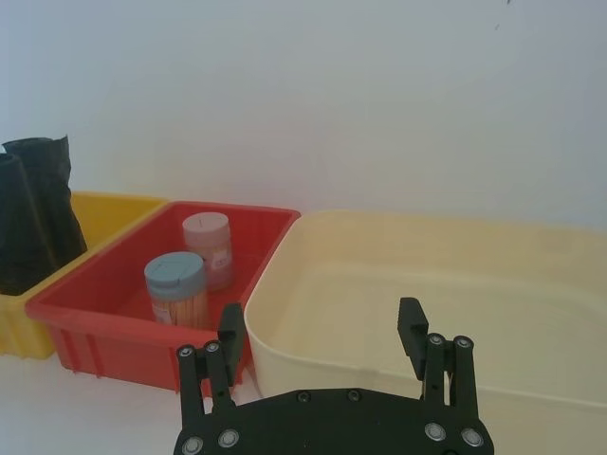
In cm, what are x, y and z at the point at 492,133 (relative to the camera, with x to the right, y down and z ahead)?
(22.6, -11.2, 44.4)

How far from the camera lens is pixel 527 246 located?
42.9 cm

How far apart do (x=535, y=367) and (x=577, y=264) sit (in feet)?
0.529

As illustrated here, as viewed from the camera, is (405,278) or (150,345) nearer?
(150,345)

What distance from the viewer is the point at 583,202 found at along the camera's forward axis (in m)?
0.459

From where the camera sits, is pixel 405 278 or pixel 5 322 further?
pixel 405 278

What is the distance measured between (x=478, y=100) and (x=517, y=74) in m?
0.046

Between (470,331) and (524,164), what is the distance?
223 mm

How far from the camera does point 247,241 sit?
486 mm

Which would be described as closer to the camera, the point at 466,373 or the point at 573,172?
the point at 466,373

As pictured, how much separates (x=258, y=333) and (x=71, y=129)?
47.7cm

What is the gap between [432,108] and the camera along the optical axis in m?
0.446

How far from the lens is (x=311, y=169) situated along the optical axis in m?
0.509

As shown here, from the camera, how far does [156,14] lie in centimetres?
46.6

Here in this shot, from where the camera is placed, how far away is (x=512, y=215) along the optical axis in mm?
481

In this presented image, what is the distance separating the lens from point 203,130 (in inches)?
20.39

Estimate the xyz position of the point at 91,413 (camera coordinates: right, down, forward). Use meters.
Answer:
(-0.164, 0.144, 0.285)

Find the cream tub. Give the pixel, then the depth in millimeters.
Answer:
[427,256], 453 millimeters
